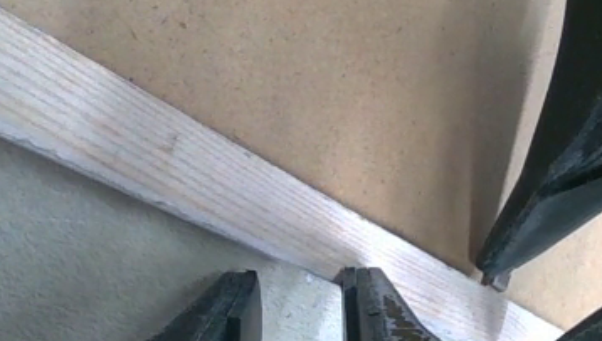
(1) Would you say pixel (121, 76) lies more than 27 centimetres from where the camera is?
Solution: No.
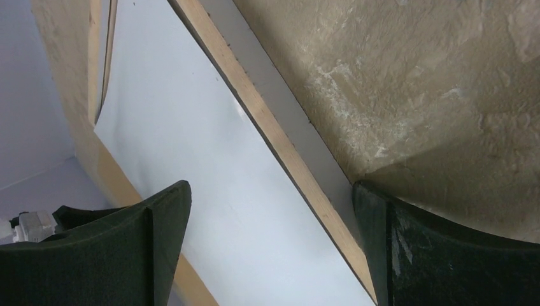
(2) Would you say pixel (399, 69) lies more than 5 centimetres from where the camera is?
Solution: Yes.
